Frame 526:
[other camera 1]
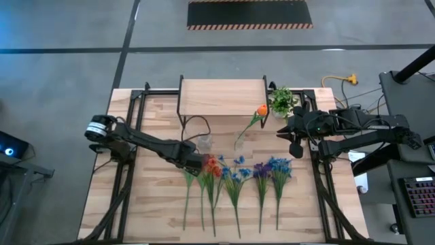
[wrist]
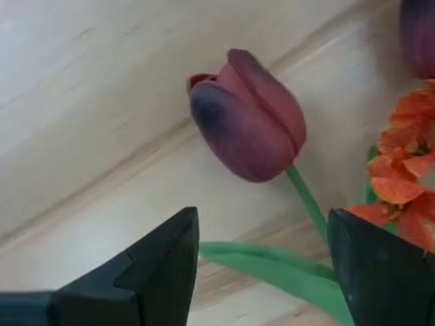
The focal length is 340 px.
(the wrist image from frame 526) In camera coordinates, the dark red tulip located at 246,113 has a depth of 11.1cm.
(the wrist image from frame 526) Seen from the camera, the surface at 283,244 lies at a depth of 14.9cm.
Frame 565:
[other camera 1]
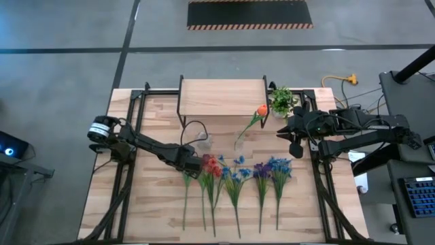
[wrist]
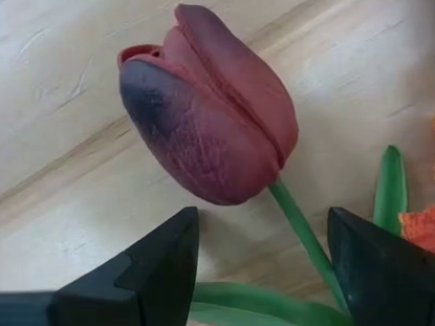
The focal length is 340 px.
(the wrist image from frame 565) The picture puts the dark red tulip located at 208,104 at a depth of 7.3cm.
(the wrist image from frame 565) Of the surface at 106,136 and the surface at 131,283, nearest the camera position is the surface at 131,283.
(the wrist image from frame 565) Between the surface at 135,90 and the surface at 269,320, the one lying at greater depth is the surface at 269,320.
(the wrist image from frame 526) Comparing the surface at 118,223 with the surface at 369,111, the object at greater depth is the surface at 118,223.
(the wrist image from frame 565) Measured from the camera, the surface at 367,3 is 8.9cm away.
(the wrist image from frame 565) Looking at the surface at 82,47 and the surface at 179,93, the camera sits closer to the surface at 179,93.
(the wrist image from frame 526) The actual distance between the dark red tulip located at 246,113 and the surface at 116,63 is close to 6.5cm.
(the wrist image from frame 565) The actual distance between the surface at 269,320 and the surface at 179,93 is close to 7.3cm.
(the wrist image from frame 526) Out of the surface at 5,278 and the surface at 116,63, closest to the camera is the surface at 116,63.
